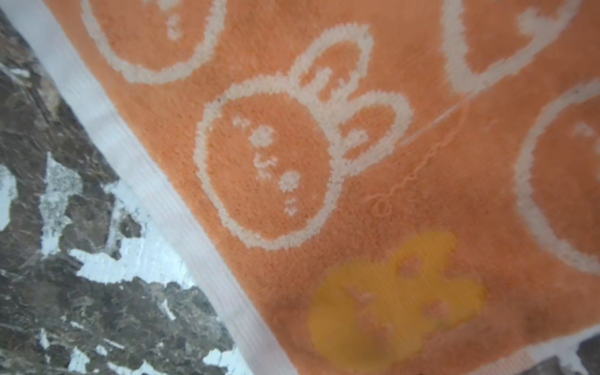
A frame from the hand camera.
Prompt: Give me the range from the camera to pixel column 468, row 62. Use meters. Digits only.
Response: 0.088

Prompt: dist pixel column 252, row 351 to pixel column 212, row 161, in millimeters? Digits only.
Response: 66

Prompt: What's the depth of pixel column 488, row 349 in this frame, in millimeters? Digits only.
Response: 95

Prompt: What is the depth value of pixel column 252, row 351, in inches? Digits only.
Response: 4.4

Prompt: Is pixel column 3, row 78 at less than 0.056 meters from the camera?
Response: No

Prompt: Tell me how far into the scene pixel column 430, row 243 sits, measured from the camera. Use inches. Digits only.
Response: 3.7

